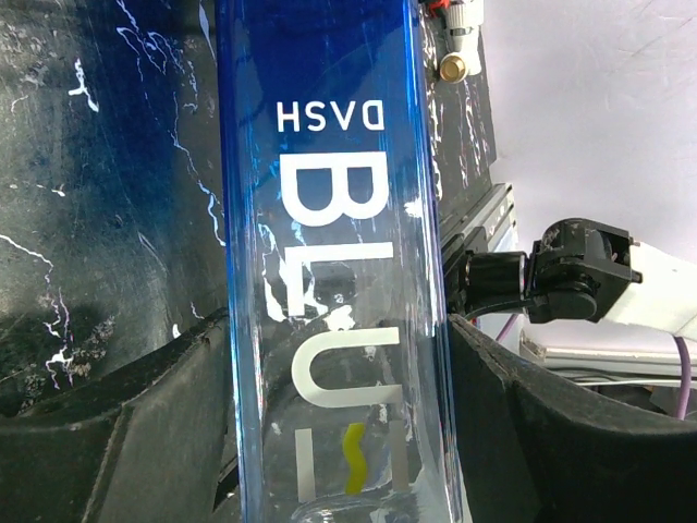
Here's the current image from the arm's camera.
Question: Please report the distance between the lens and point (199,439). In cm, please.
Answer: The camera is 10.3 cm from point (199,439).

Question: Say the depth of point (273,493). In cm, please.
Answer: Maybe 11.6 cm.

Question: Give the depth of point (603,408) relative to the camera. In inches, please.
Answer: About 2.9 in from the camera.

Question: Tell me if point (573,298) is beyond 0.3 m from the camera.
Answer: Yes

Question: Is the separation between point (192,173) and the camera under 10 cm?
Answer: No

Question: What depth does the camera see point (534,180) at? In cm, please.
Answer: 69.6 cm, roughly.

